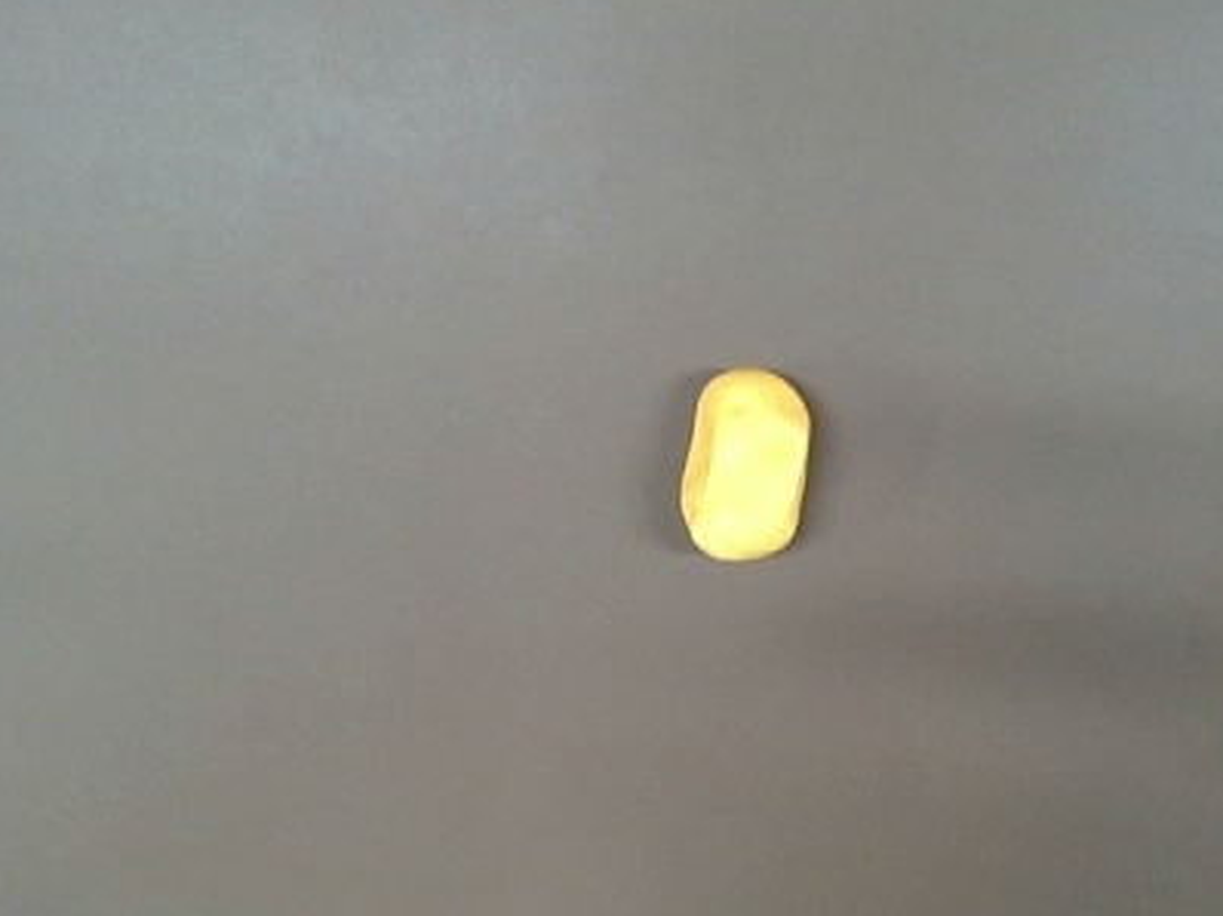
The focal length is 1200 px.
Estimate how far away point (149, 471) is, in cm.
61.6
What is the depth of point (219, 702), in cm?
64.6
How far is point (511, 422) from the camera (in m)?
0.60
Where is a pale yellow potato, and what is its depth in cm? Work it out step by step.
Position in the image: (754, 419)
Edges: (732, 561), (759, 370)
Apparent size = sqrt((759 - 732)**2 + (561 - 370)**2) = 193 px
True size ~ 9.3 cm
Distance = focal length * true size / apparent size = 1200 * 9.3 / 193 = 57.8 cm
